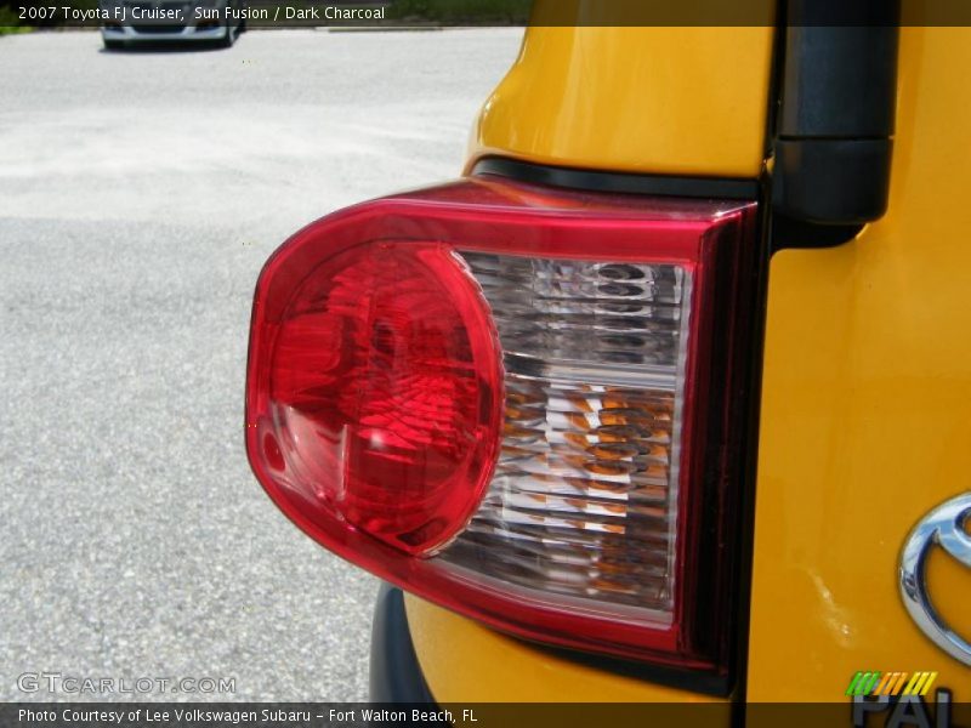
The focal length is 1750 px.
For my lab report, what is the width of the tail light assembly at (520, 408) (inches)? Return JSON. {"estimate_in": 11.4}
